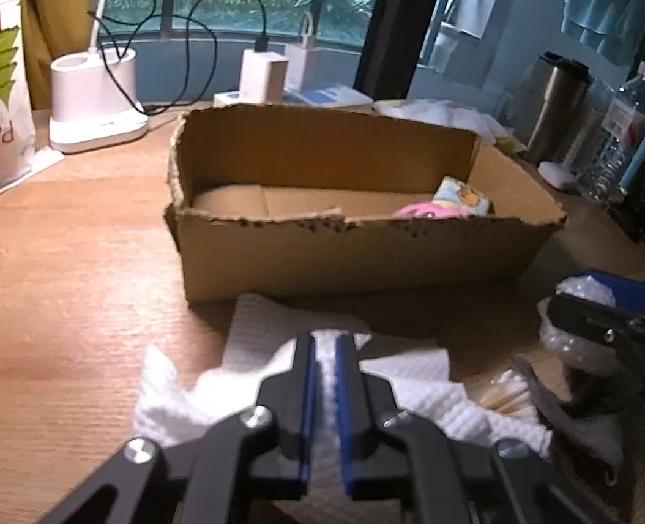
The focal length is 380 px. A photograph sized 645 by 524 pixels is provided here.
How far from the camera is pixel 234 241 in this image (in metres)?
0.17

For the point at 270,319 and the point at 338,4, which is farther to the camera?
the point at 338,4

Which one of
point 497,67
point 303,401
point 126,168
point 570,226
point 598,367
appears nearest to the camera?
point 303,401

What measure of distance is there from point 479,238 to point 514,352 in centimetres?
8.3

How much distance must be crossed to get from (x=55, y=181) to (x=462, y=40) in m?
2.19

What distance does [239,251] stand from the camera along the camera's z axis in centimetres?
17.3

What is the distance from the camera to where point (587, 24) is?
1.19 metres

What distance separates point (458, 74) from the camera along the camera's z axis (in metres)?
1.91

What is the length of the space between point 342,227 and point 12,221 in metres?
0.24

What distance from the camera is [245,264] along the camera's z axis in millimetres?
183

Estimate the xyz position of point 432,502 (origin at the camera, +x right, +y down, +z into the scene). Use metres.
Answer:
(0.019, 0.041, 0.052)

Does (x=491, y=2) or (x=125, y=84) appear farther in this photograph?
(x=491, y=2)

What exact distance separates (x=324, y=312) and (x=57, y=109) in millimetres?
324

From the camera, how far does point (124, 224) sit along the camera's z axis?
0.23 m

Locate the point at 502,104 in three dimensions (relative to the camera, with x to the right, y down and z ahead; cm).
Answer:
(115.4, -100.1, 205.4)

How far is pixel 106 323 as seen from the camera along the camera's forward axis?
177 mm

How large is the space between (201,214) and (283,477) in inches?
4.56

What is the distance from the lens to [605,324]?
13.3 centimetres

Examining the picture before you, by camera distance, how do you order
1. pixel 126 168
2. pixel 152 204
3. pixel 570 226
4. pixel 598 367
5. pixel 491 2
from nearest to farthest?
1. pixel 598 367
2. pixel 152 204
3. pixel 126 168
4. pixel 570 226
5. pixel 491 2

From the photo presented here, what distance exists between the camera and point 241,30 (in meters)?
0.46

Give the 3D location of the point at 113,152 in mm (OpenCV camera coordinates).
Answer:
(-189, -98, 292)

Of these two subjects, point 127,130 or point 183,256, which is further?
point 127,130

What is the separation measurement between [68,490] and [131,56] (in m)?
0.37
